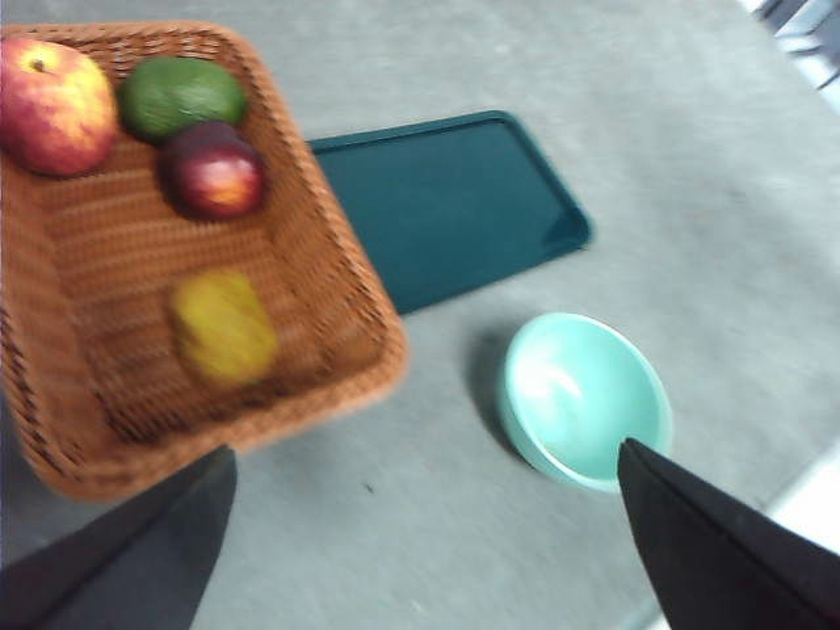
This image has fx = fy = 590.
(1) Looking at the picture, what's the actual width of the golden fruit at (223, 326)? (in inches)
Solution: 1.9 in, roughly.
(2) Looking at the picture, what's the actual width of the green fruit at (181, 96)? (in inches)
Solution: 1.9 in, roughly.
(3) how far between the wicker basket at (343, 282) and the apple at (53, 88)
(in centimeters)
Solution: Around 19.4 cm, point to point.
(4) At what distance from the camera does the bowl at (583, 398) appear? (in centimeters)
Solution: It's about 46.0 cm away.
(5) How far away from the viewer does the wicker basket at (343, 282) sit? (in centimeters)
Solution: Approximately 37.7 cm.
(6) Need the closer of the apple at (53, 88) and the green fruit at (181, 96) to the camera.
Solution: The apple is the nearer one.
